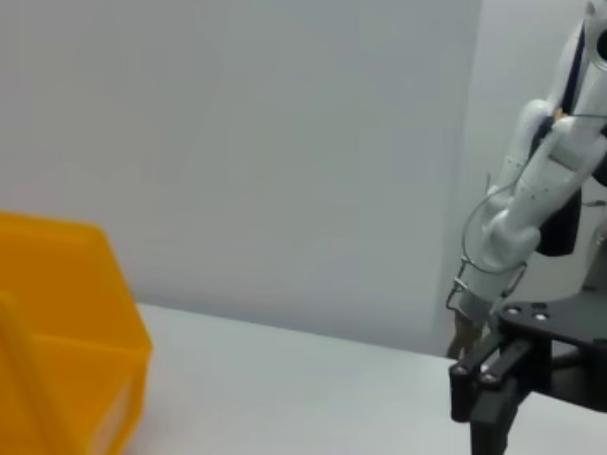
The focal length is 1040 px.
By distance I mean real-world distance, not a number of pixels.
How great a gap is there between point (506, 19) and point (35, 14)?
199.9 centimetres

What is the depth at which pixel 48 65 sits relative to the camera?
2.756 feet

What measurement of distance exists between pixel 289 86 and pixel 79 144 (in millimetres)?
182

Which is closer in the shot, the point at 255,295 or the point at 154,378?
the point at 154,378

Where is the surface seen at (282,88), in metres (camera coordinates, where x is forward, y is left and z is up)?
(0.827, 0.016, 0.111)

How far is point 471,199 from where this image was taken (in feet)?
9.06

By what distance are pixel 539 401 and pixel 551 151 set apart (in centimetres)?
128.8

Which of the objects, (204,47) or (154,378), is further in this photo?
(204,47)

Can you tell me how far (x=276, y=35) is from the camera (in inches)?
32.24

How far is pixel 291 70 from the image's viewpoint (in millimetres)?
823

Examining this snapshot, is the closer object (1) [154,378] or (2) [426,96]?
(1) [154,378]

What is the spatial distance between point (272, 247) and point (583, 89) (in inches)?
53.30

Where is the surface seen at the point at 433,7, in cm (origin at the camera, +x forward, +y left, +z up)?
(80.4, -10.0, 17.0)

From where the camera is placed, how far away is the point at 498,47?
267.3 cm

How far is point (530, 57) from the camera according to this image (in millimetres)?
2670

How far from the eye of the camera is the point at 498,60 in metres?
2.68

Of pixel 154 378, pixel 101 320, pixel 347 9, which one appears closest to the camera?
pixel 101 320

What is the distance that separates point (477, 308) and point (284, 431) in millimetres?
1589

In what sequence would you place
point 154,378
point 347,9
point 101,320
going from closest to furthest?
point 101,320, point 154,378, point 347,9

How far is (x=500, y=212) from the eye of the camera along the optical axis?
209.7 cm

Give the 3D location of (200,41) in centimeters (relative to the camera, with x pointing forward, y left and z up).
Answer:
(82.5, 8.2, 14.9)

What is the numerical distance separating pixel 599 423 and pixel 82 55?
47.6 centimetres

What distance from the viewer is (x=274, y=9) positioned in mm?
815
